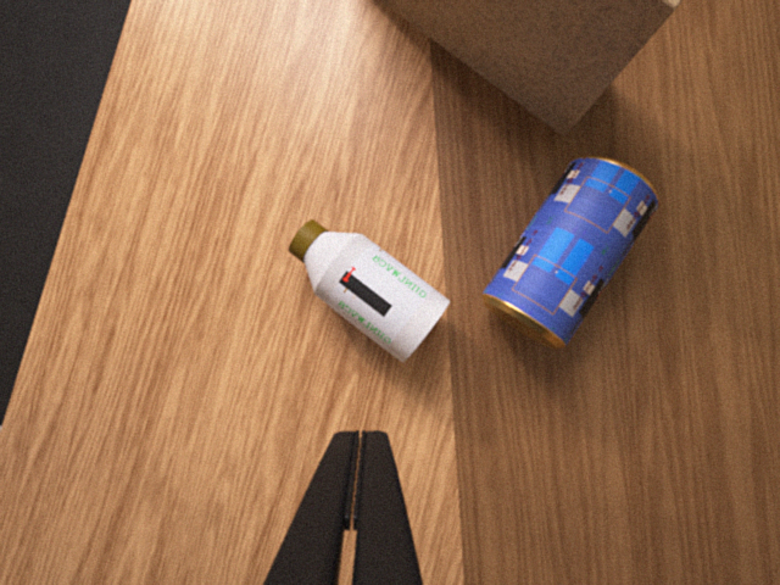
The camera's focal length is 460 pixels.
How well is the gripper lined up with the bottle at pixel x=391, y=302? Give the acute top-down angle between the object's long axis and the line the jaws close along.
Around 38 deg.

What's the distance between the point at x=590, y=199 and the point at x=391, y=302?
Around 5.7in.

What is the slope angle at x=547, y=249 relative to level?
Around 32 deg.

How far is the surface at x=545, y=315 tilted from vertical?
Around 84 deg.

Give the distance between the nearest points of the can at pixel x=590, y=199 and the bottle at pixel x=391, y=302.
Around 0.9in.

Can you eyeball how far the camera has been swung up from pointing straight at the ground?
Around 4 deg.

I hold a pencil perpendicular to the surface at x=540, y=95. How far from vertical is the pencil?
Around 90 deg.

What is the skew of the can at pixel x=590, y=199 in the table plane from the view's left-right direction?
Around 56 deg.

